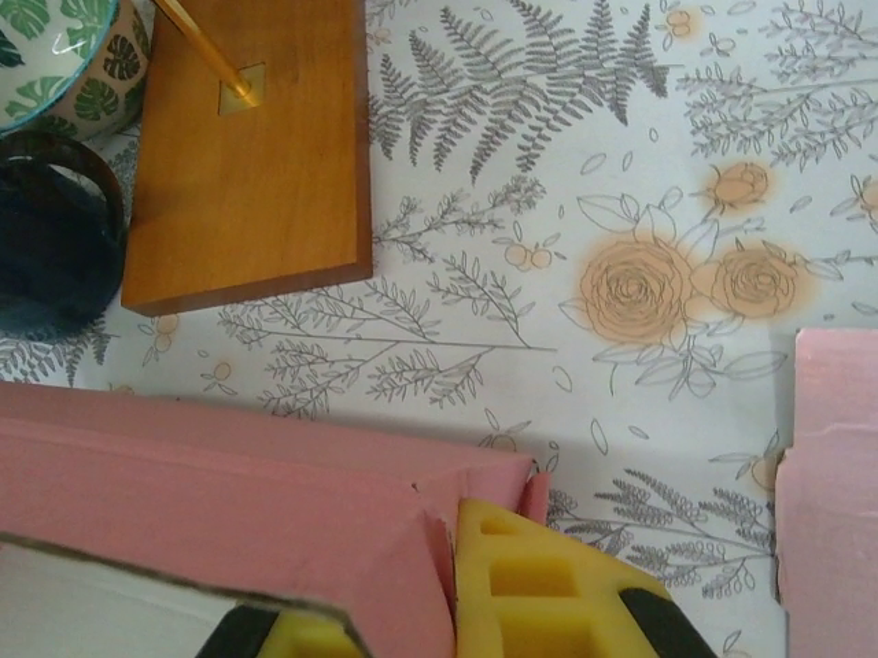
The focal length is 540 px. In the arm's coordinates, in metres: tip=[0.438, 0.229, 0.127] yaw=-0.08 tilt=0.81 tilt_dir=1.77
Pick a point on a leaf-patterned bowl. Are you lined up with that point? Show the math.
Leaf-patterned bowl: at (55, 56)
Spot straight below the gripper: (532, 519)
Offset right in the image ≈ -0.255 m
Offset up in the image ≈ 0.258 m
Image right, in the arm's axes = (cos(yaw), sin(yaw)) = (cos(-0.08), sin(-0.08)) = (0.997, -0.080)
Image up, in the arm's axes = (-sin(yaw), cos(yaw)) = (0.080, 0.997)
Move = offset right × image right + offset up × image up = -0.255 × (0.997, -0.080) + 0.258 × (0.080, 0.997) = (-0.234, 0.278) m
New position = tip + move = (0.438, 0.229) + (-0.234, 0.278) = (0.204, 0.507) m
Length of the move = √((-0.234)² + 0.278²) = 0.363 m
Lined up (within 0.02 m)? 0.363 ≥ 0.02, so no
